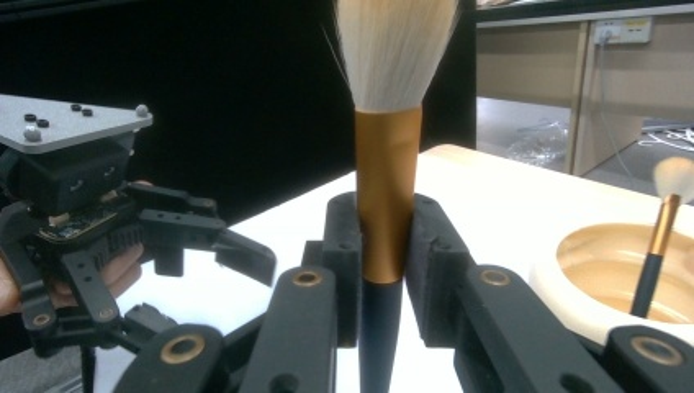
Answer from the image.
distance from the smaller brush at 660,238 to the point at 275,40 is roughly 0.922 meters
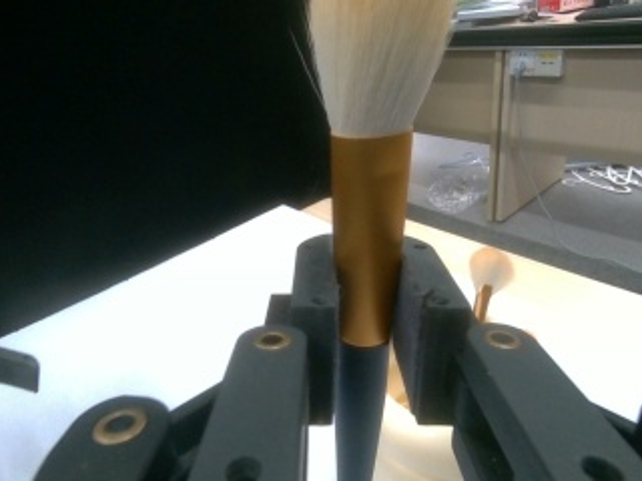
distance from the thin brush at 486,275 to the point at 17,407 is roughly 0.403 meters
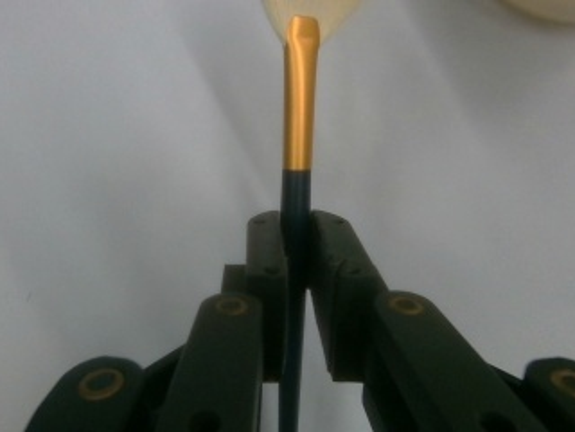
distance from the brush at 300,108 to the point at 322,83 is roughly 0.073 meters
